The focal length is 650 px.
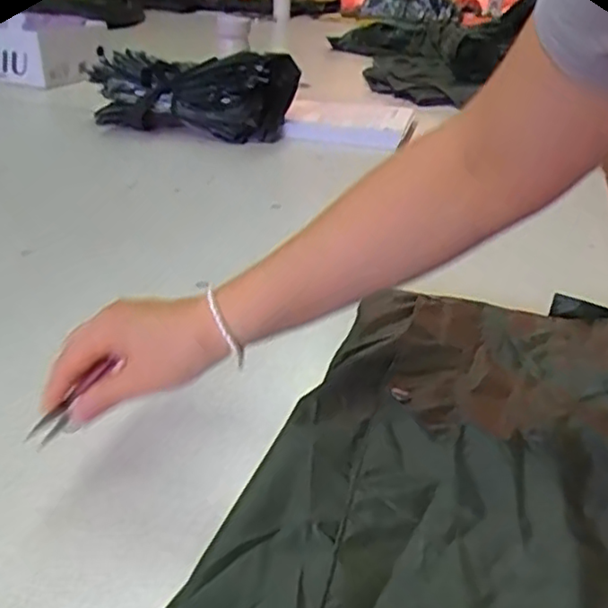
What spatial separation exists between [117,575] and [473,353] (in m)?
0.30

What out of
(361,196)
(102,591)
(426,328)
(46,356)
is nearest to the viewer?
(102,591)

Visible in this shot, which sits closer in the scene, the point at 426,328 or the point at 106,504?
the point at 106,504

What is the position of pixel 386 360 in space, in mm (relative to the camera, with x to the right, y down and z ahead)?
(57, 39, 449)

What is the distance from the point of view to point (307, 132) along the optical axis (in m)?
1.28

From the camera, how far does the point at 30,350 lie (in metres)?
1.05

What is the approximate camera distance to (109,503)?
0.44 meters

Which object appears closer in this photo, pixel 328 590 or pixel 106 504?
pixel 328 590

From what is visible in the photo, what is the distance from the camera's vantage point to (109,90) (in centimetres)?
127.1

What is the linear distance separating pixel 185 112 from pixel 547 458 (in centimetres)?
99.2

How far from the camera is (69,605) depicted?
37.0cm

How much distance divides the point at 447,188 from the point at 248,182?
2.548ft

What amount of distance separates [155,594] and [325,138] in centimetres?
107.3

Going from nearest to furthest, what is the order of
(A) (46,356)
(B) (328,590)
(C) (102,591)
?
(B) (328,590) < (C) (102,591) < (A) (46,356)

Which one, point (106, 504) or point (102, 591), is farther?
point (106, 504)

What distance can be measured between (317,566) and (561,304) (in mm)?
385

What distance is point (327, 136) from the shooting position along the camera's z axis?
132.1cm

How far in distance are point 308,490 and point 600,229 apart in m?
0.66

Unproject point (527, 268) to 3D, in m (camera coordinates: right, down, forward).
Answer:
(0.283, -0.045, 0.821)

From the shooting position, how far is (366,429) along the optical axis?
38.6 centimetres

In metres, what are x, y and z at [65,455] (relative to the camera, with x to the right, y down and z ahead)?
(-0.171, 0.108, 0.464)

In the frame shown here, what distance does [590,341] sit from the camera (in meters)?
0.52

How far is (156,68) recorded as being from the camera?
1.29 meters
